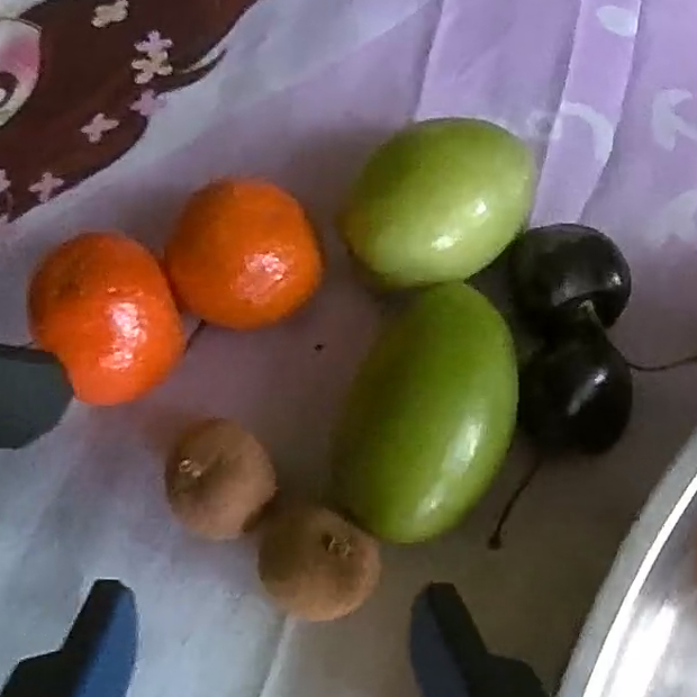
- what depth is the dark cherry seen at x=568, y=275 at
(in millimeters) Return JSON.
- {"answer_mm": 142}
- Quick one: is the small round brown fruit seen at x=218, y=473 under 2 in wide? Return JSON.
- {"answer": true}
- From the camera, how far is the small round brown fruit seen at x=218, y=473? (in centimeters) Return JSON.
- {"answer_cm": 14}
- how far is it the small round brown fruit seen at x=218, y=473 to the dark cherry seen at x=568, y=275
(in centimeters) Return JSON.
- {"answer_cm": 9}
